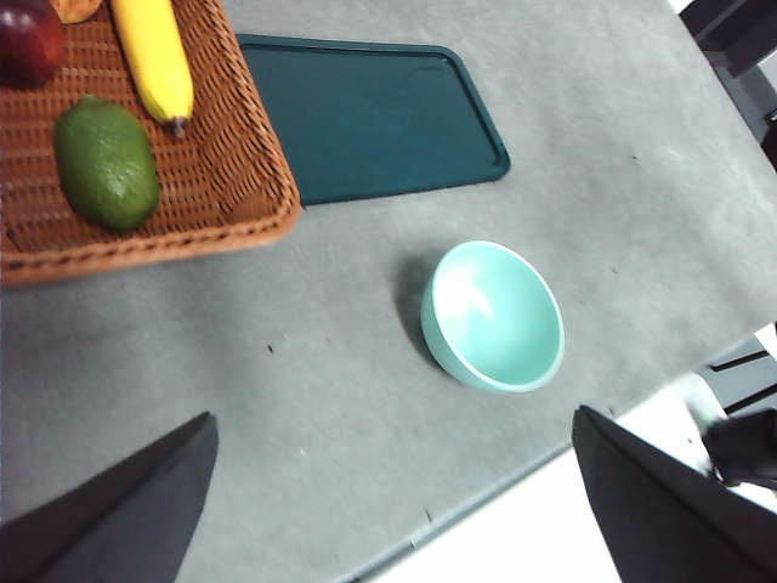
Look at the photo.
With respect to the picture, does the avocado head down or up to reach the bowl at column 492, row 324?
Down.
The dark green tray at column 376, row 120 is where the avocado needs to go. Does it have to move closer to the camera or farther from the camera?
Farther.
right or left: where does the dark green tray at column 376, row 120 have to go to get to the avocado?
Left.
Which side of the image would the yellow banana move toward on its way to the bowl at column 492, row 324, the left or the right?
Right.
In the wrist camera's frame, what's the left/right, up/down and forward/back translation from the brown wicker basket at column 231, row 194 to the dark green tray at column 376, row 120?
Right 0.097 m; up 0.090 m; forward 0.122 m.
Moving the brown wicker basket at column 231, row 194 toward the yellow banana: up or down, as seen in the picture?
Up.
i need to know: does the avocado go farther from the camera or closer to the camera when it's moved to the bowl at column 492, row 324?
Farther.
